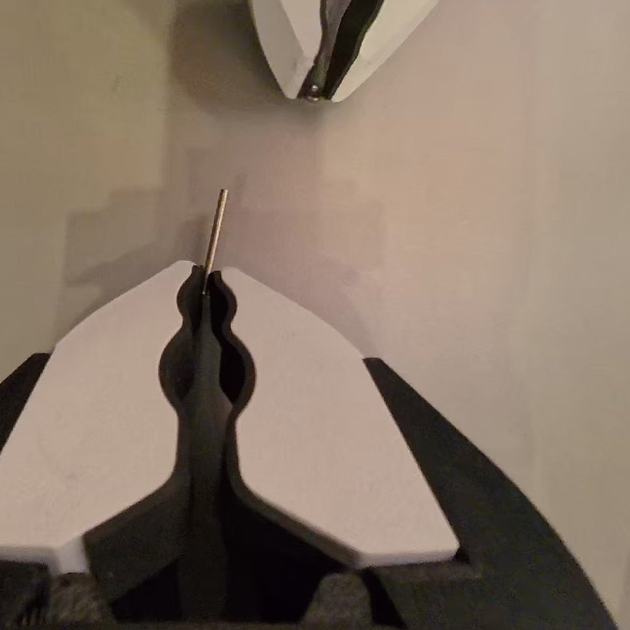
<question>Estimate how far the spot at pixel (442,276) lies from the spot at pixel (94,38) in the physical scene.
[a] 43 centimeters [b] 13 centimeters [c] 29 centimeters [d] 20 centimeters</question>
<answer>b</answer>
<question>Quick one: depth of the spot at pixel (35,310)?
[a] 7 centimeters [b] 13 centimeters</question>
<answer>b</answer>
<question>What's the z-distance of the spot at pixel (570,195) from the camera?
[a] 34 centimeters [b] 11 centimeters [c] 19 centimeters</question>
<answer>c</answer>
